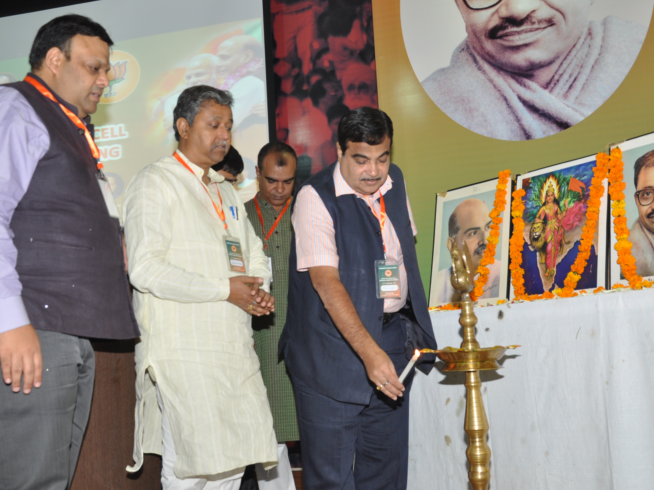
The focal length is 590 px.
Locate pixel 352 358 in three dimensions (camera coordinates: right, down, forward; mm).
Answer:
(85, 385, 2001)

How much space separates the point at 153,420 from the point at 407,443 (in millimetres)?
939

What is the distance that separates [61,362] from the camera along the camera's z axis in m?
1.44

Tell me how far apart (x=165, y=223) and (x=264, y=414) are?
0.71m

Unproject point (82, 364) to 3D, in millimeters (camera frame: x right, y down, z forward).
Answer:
(-640, 311, 1517)

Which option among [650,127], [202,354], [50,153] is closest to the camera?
[50,153]

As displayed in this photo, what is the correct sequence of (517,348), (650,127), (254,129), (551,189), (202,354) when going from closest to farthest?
(202,354) < (517,348) < (551,189) < (650,127) < (254,129)

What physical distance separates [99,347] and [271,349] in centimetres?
100

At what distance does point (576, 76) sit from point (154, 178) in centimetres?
286

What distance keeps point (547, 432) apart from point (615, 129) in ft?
7.24

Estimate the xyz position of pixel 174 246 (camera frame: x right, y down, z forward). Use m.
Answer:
(-0.50, 0.00, 1.92)

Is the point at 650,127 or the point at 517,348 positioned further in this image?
the point at 650,127

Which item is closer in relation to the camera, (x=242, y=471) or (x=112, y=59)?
(x=242, y=471)

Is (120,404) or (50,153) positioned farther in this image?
(120,404)

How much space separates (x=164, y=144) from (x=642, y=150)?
10.3ft

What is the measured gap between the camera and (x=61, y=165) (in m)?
1.52

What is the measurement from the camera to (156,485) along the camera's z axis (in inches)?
92.9

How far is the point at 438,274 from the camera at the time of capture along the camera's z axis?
3233 mm

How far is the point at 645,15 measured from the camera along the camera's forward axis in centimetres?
350

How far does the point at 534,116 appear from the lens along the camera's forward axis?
3.79m

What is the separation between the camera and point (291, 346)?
2130 mm

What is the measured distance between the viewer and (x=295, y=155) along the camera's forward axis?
309 centimetres

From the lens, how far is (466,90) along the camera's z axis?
398 centimetres
